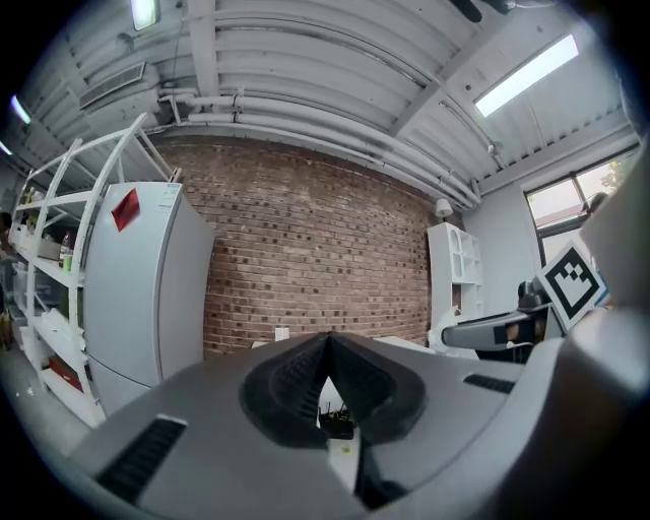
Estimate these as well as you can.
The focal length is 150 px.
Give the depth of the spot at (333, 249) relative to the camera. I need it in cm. 126.1 cm.
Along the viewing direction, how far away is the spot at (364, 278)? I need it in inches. 51.5 in.
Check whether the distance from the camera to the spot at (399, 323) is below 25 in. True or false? False.
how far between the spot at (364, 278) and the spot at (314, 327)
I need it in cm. 58.4 cm.
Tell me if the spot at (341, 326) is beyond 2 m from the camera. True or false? False.
